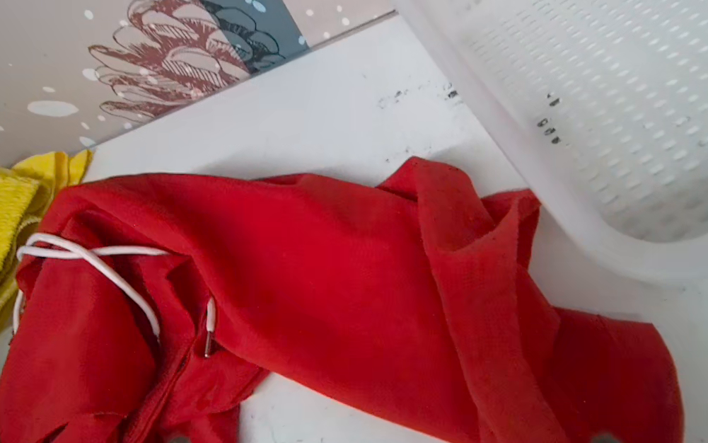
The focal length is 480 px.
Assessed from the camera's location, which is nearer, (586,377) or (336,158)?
(586,377)

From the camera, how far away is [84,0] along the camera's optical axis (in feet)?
1.827

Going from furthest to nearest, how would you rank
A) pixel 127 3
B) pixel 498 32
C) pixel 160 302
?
pixel 127 3, pixel 498 32, pixel 160 302

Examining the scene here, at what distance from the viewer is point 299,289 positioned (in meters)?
0.323

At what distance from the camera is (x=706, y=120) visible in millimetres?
276

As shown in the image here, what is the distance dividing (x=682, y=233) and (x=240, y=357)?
0.897ft

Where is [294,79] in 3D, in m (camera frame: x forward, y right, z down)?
(0.524, -0.063, -0.148)

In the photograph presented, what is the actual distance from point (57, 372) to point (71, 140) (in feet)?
1.583

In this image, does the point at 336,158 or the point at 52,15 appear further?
the point at 52,15

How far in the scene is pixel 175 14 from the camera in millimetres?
565

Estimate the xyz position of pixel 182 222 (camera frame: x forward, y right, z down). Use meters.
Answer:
(0.352, -0.119, -0.001)

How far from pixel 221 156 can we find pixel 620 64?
382 mm

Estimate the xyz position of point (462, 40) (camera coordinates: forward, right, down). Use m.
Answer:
(0.423, 0.102, -0.157)

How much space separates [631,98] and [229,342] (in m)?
0.311

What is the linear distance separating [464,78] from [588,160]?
0.117 m

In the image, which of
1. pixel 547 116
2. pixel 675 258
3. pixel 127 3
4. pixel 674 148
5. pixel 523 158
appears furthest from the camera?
pixel 127 3

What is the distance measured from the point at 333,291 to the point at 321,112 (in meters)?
0.212

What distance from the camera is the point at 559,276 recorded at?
27.7cm

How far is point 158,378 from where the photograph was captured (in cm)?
36.4

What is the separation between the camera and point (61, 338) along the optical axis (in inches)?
13.47

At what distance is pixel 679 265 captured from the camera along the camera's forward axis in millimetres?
170

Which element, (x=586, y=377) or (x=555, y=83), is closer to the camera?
(x=586, y=377)

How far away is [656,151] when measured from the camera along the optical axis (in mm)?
282
